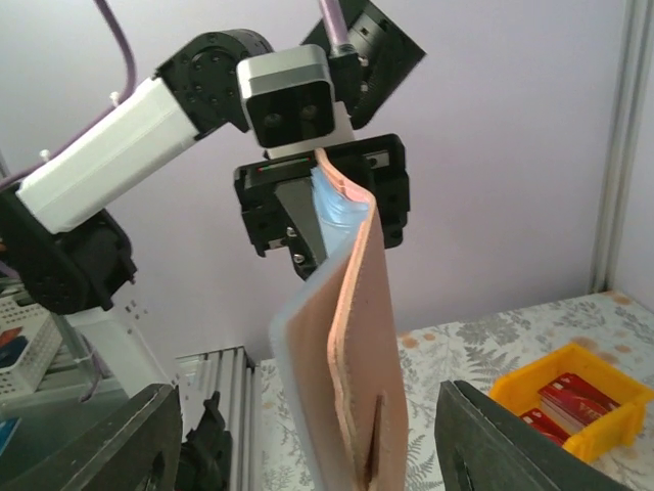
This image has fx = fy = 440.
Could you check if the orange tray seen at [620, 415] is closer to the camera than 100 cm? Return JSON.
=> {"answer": true}
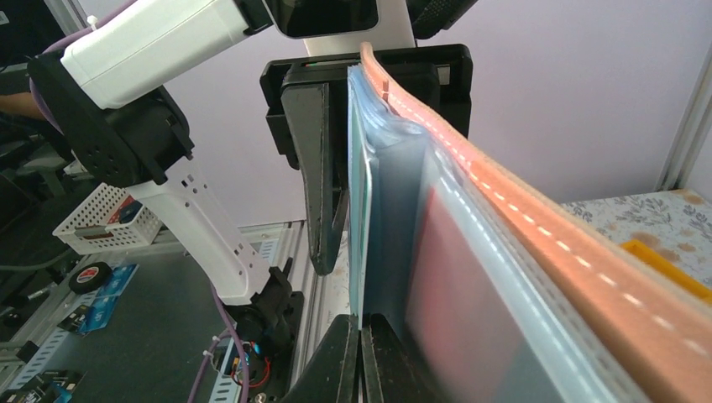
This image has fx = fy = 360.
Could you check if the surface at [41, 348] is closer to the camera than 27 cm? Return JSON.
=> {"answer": false}
